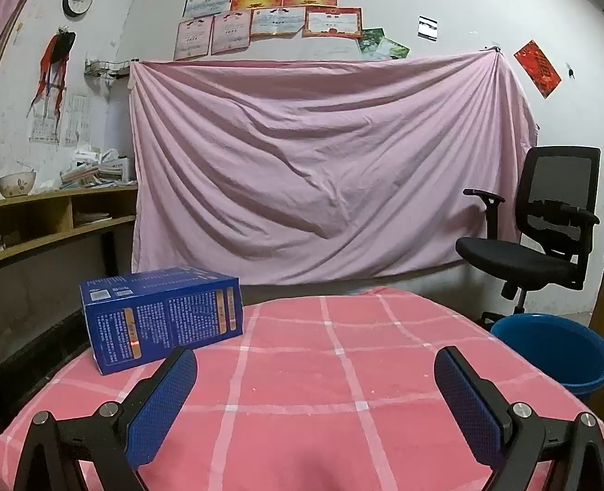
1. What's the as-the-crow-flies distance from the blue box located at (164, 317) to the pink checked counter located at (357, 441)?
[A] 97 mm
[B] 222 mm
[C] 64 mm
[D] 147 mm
[B]
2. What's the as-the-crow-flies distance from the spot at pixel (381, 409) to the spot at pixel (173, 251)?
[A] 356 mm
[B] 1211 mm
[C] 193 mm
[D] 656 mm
[B]
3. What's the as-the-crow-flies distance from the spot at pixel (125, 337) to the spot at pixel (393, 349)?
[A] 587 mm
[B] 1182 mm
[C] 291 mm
[C]
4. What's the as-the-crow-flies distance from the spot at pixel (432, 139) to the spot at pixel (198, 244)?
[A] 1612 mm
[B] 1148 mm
[B]
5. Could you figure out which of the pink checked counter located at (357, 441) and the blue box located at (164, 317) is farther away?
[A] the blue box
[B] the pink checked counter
[A]
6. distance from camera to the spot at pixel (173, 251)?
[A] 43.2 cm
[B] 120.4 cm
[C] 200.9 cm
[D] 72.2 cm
[B]
